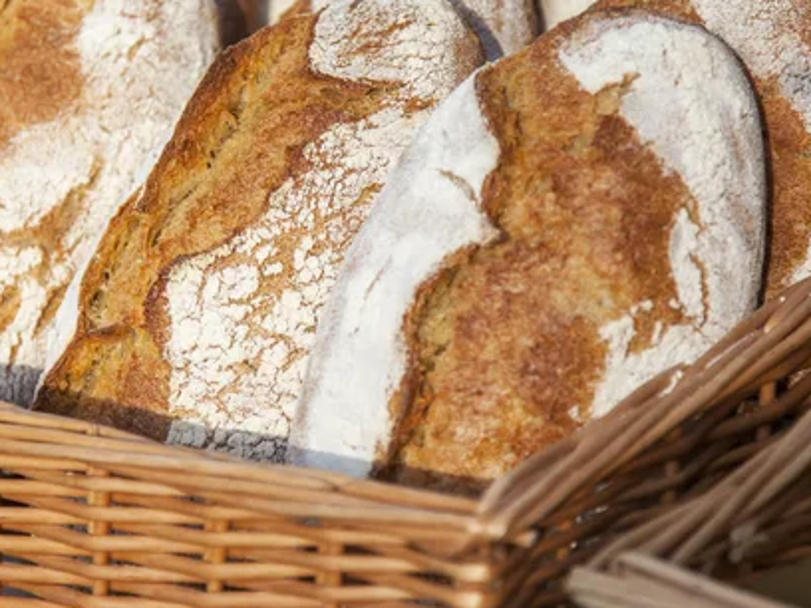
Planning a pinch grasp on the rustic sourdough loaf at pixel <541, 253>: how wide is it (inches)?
~5.5 inches
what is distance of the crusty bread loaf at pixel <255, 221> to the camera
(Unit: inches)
~37.6 inches
